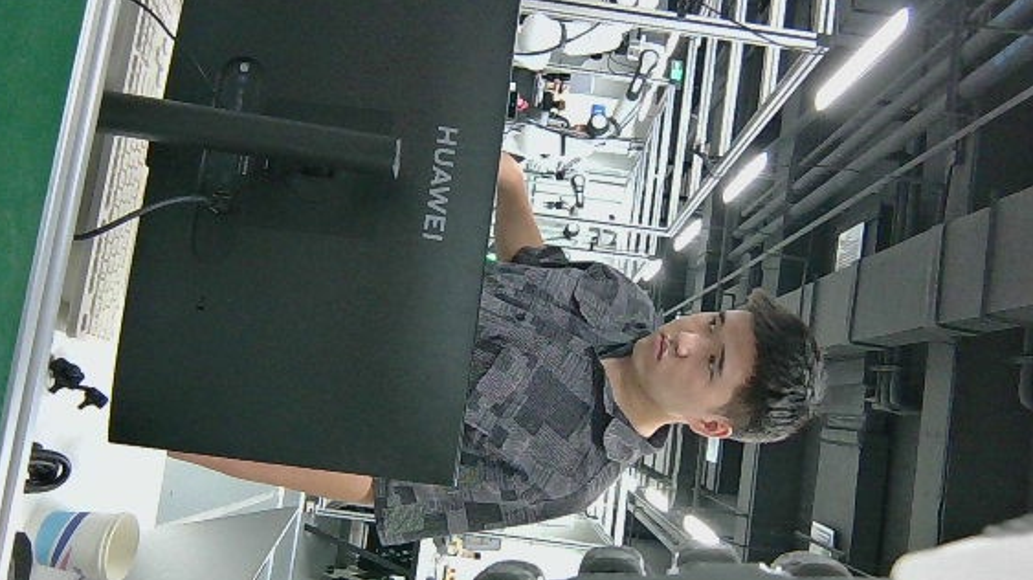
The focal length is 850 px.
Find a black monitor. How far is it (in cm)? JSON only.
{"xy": [301, 311], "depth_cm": 78.6}
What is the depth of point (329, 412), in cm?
78.1
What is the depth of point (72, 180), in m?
0.448
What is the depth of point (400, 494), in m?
1.093
